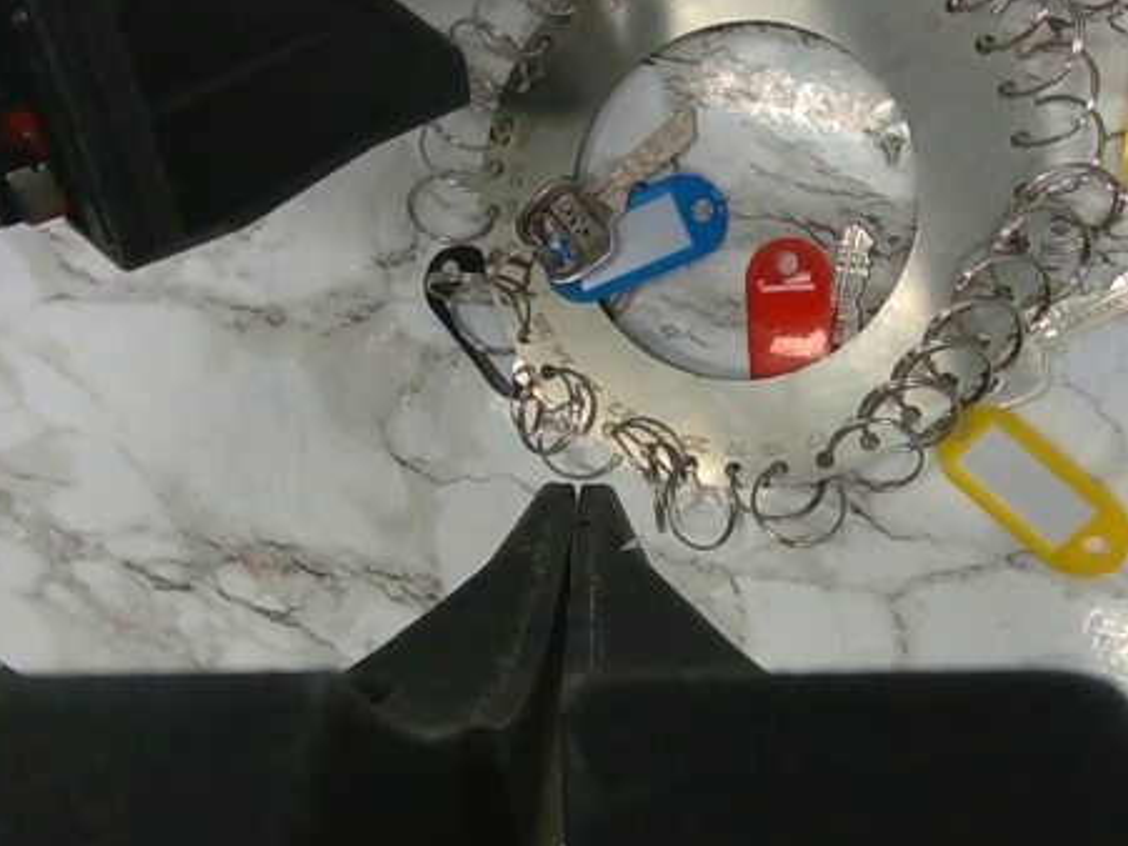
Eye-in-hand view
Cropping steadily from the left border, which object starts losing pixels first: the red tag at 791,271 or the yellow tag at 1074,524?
the red tag
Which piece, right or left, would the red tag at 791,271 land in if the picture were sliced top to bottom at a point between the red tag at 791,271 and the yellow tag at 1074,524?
left
